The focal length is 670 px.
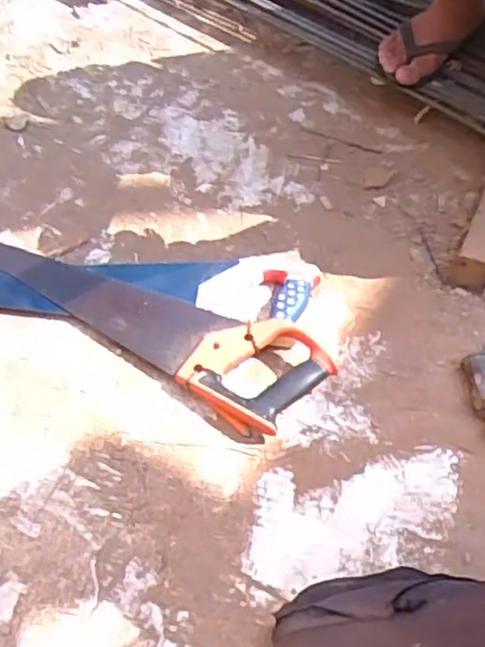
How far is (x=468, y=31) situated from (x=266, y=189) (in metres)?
0.515

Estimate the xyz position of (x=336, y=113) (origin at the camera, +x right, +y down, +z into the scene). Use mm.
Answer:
(158, -355, 1127)

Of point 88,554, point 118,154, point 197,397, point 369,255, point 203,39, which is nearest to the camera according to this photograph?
point 88,554

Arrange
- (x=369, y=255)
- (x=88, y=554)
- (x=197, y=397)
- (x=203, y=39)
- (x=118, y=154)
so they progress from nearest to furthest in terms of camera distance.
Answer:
1. (x=88, y=554)
2. (x=197, y=397)
3. (x=369, y=255)
4. (x=118, y=154)
5. (x=203, y=39)

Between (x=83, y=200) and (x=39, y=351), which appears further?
(x=83, y=200)

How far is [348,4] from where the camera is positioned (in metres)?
1.194

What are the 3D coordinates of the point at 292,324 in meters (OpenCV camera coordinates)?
(0.061, 0.001, 0.821)

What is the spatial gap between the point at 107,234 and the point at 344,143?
41.2 centimetres

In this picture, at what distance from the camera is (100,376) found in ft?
2.500

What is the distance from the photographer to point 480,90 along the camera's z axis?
1067 millimetres

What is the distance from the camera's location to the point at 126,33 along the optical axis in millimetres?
1220

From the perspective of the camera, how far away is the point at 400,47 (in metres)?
1.027

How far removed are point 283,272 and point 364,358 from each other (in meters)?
0.153

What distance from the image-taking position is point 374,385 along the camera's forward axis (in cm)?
79.2

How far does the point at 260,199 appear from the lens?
978 mm

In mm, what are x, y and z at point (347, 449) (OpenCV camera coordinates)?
(116, 139, 739)

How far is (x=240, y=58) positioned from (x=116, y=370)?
2.309ft

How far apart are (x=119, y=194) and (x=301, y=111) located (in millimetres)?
362

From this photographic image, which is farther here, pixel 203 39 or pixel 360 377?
pixel 203 39

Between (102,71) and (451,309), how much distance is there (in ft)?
2.354

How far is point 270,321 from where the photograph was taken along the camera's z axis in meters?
0.802

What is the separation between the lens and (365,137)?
107.9 centimetres

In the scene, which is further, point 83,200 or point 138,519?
point 83,200
